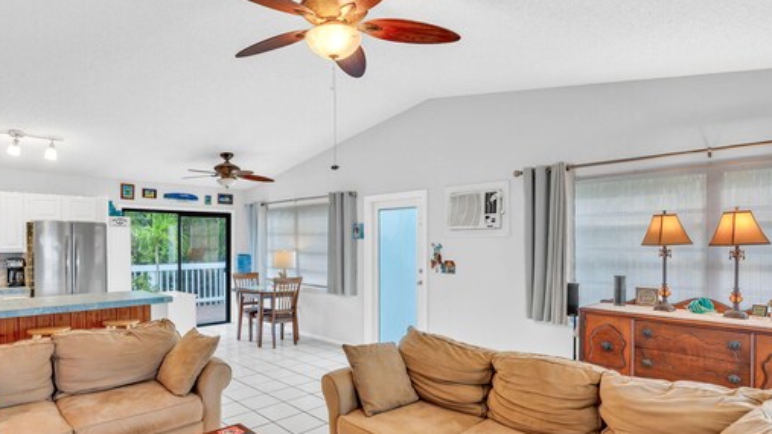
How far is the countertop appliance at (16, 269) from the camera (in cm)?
558.2
